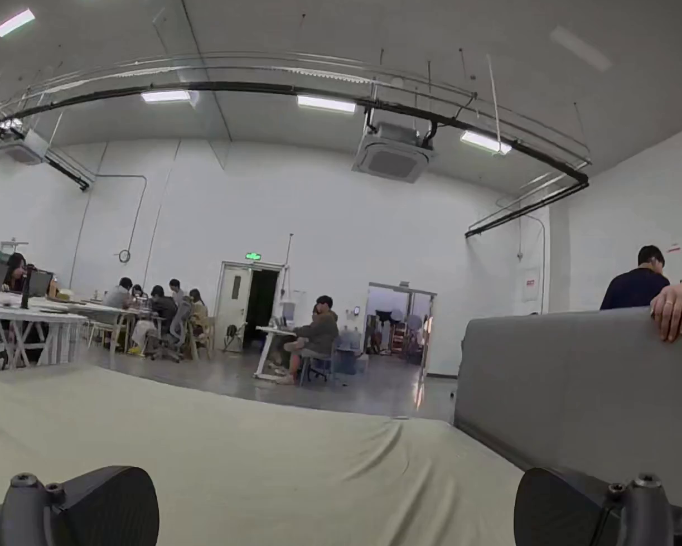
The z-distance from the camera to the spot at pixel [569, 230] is 6.9 m.
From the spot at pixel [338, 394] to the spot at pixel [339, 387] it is 0.5 m.
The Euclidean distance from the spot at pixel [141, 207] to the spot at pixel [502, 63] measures 8.4 m.
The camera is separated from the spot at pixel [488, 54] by 4.0 m.
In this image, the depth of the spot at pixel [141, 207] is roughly 7.0 m.
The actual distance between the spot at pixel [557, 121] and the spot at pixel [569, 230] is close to 3.3 m.
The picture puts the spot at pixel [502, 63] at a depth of 4.0 m.
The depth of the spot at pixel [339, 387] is 4.7 m.
